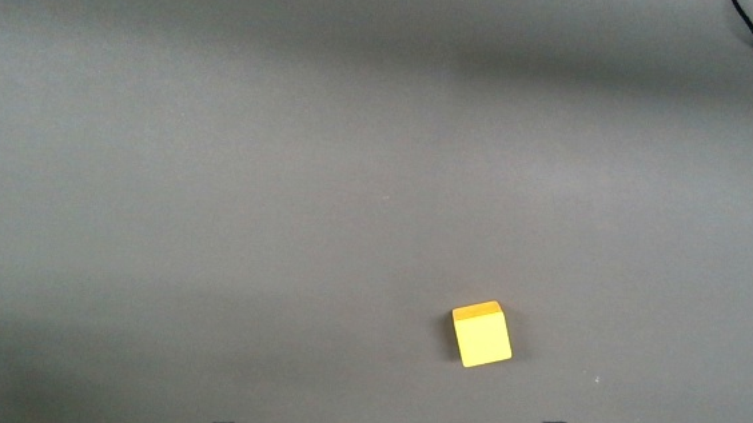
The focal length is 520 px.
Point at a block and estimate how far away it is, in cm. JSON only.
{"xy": [481, 334], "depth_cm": 51.7}
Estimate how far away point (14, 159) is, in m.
0.546
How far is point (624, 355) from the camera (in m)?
0.571
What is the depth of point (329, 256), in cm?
55.8
